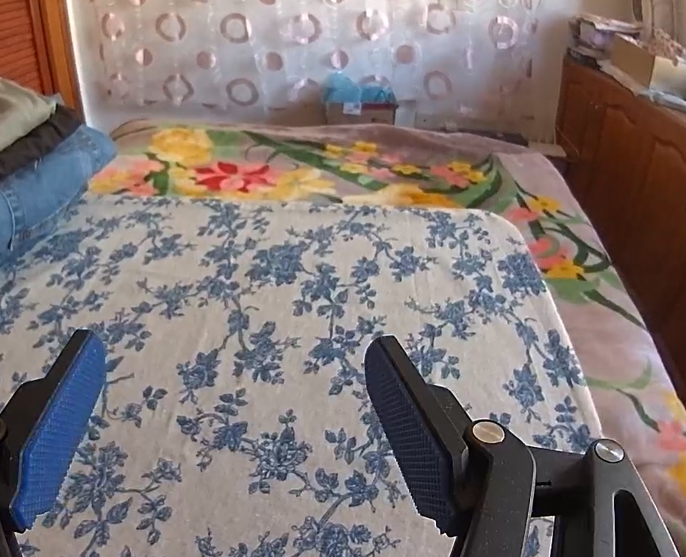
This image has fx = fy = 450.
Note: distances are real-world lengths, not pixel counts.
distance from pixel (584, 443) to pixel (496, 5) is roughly 2007 mm
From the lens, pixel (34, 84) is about 1017 mm away.
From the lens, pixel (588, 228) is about 1030 mm away.
